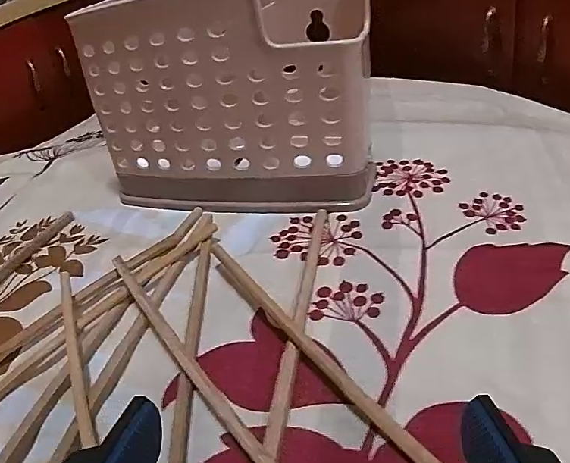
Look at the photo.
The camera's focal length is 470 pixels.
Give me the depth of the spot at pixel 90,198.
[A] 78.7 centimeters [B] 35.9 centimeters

[B]

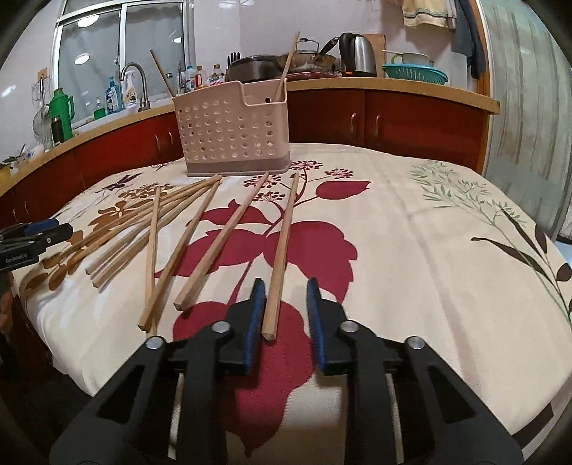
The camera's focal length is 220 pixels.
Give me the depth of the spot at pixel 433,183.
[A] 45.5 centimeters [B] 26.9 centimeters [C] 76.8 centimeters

[B]

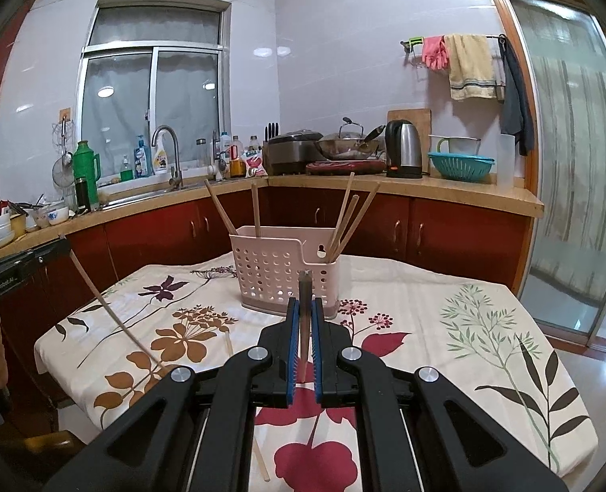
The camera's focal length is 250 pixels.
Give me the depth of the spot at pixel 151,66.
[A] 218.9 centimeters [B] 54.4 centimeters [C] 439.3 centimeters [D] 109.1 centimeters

[D]

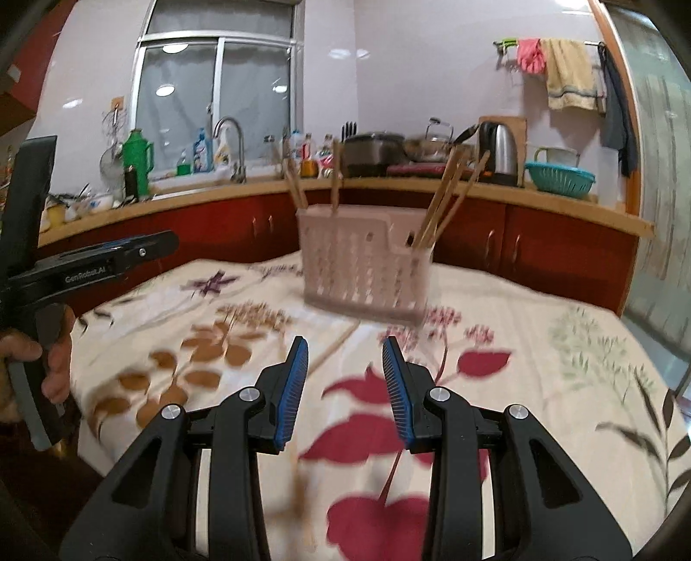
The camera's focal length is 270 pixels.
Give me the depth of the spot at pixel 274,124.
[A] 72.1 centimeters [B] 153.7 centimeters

[B]

